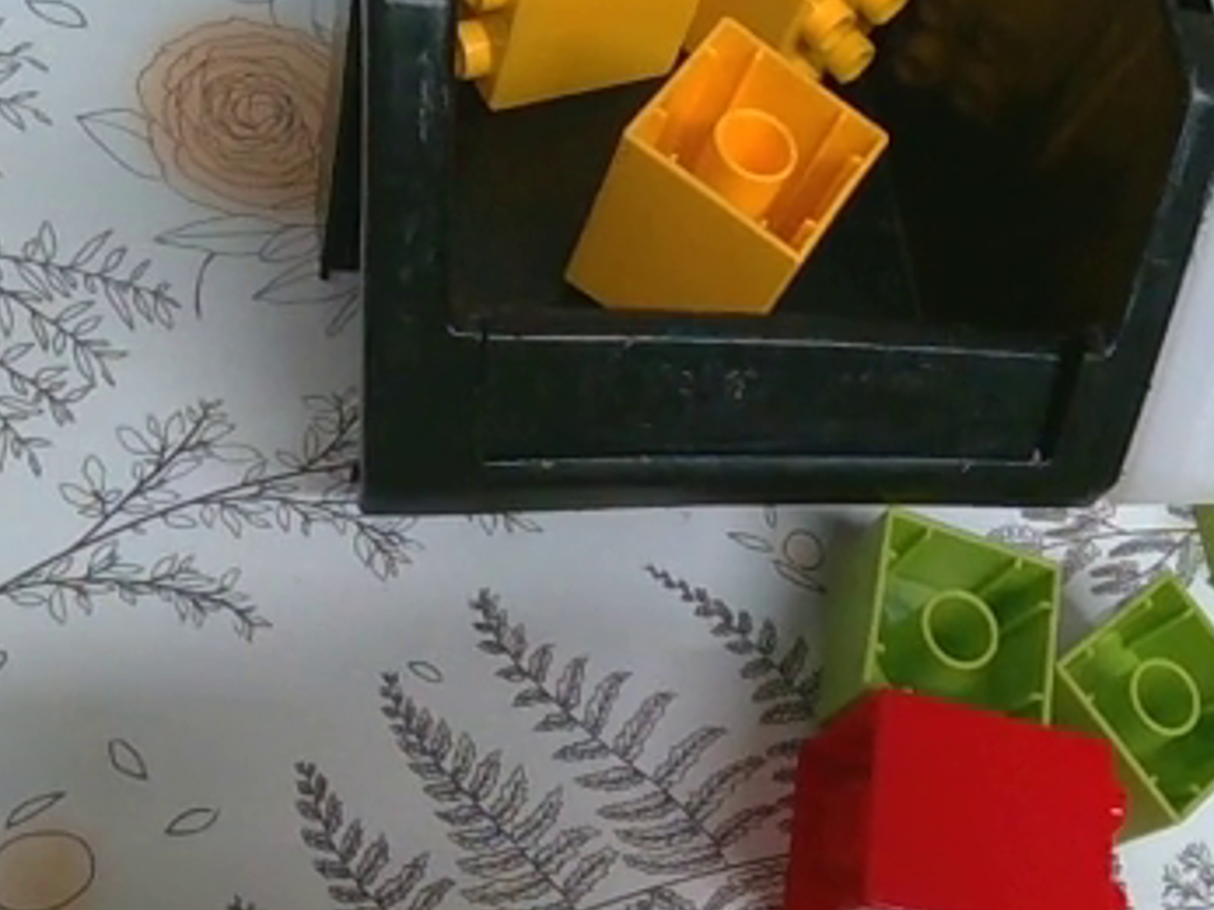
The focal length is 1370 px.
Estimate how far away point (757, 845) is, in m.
0.213
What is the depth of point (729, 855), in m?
0.211
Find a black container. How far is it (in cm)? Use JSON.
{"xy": [956, 355], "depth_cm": 20.2}
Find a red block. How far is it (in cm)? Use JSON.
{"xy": [956, 827], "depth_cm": 18.9}
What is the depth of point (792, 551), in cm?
23.3
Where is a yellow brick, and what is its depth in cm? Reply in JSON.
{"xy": [732, 173], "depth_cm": 20.2}
